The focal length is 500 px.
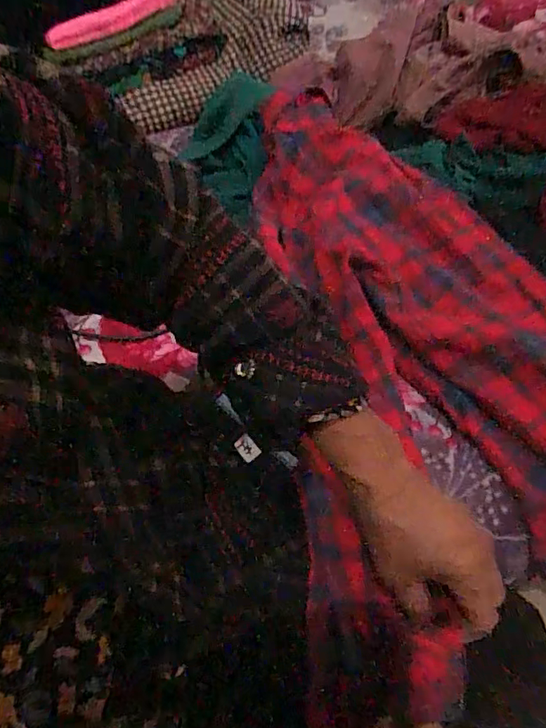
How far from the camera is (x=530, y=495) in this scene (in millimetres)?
434

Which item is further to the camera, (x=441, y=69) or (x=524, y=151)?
(x=441, y=69)

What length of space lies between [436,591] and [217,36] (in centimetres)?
74.1

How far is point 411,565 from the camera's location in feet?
0.93

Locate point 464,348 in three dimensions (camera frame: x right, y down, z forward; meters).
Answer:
(0.186, -0.014, 0.476)

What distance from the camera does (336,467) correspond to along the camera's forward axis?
29.4 cm

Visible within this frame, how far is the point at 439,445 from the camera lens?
0.47 metres

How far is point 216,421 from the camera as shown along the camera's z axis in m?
0.32

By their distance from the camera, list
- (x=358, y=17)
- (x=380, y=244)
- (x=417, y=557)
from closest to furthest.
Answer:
(x=417, y=557), (x=380, y=244), (x=358, y=17)

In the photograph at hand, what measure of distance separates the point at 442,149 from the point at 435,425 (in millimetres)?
348

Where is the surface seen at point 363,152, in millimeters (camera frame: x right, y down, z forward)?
(109, -249, 604)

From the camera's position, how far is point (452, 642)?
283 millimetres

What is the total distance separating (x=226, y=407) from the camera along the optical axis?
31.7 cm

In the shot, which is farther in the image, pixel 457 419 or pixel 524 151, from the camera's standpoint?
pixel 524 151

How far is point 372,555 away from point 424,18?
29.31 inches

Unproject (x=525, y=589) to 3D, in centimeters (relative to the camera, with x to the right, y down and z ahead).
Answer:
(23.3, 20.9, 43.6)

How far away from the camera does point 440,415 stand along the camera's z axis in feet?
1.56

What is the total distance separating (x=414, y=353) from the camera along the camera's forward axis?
484 millimetres

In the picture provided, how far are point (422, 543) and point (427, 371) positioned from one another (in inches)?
9.03

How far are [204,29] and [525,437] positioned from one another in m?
0.66

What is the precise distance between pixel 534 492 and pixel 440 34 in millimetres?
614

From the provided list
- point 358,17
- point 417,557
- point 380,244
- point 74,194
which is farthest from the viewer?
point 358,17

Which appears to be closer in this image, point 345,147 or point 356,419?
point 356,419
